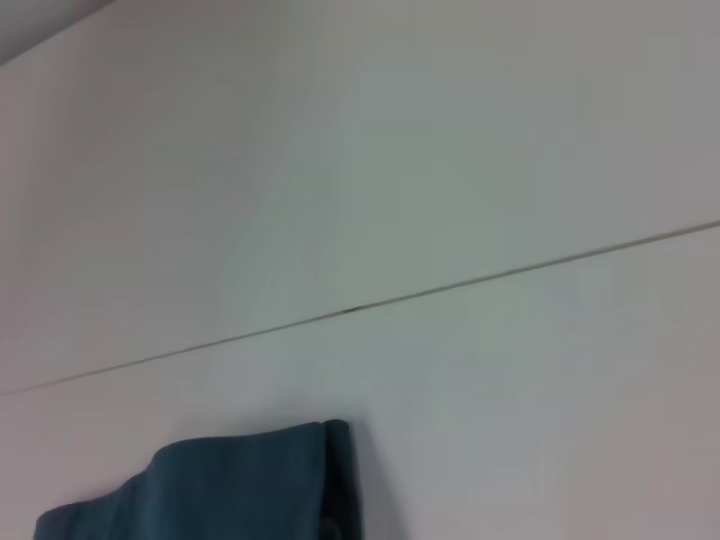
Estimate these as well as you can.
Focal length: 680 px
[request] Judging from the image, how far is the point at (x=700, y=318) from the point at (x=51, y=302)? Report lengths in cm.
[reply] 57.1
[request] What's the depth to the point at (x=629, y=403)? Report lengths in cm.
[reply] 34.8
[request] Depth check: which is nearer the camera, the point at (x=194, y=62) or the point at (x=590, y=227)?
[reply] point at (x=590, y=227)
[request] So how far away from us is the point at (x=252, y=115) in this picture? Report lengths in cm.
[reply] 65.0
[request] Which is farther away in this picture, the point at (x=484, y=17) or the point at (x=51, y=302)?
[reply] point at (x=51, y=302)
